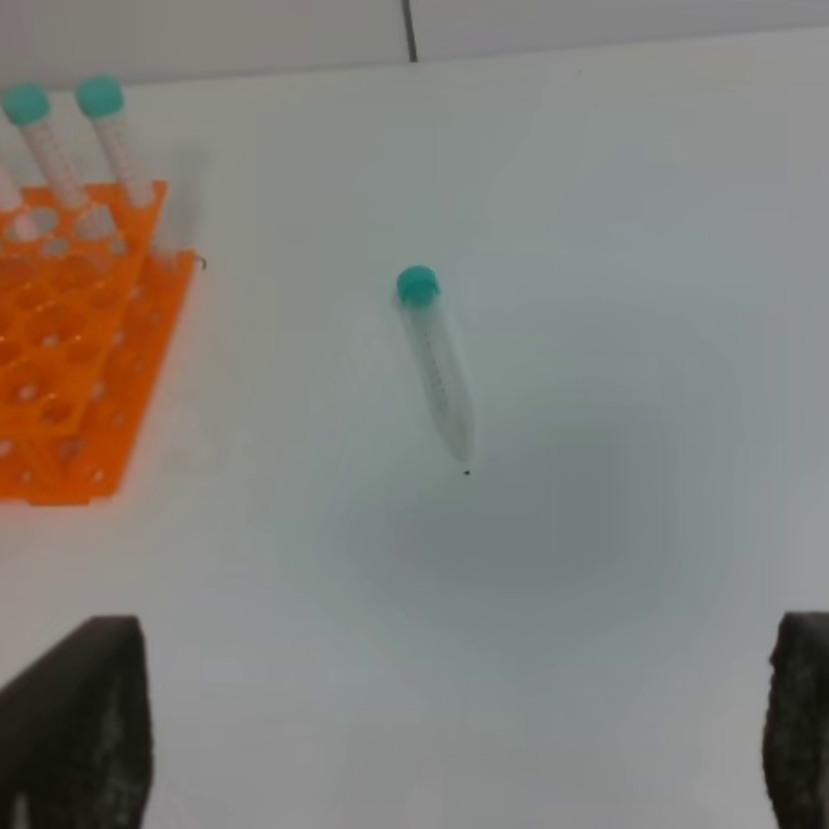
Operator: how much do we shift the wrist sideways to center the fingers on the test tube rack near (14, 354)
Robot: Left 18.8 cm
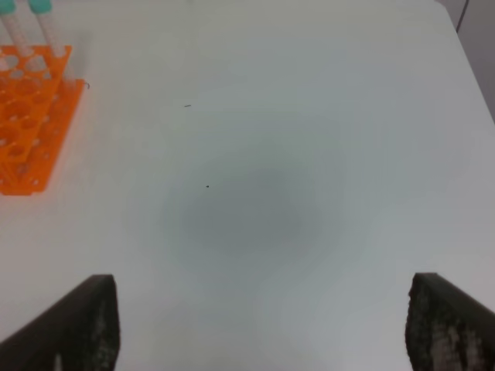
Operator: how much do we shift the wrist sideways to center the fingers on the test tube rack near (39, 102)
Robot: Left 21.0 cm
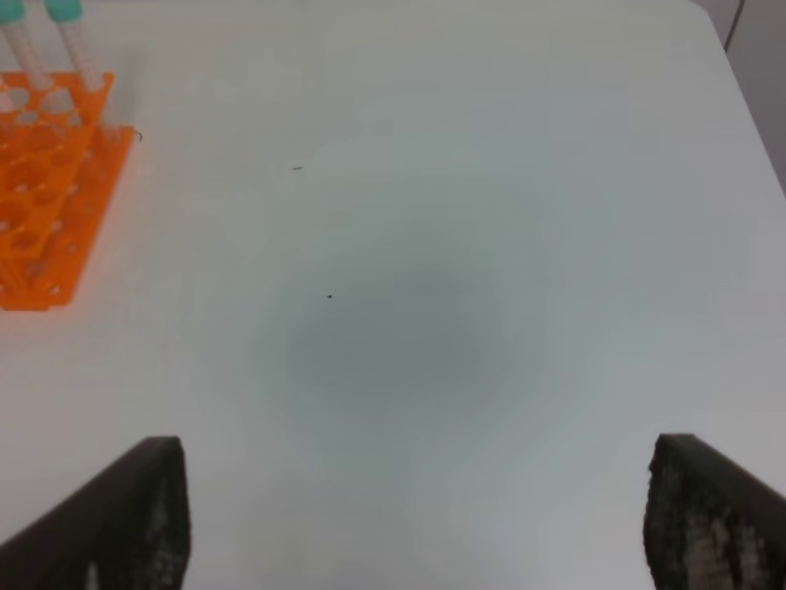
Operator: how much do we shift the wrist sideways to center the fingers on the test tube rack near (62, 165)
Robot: Left 20.9 cm
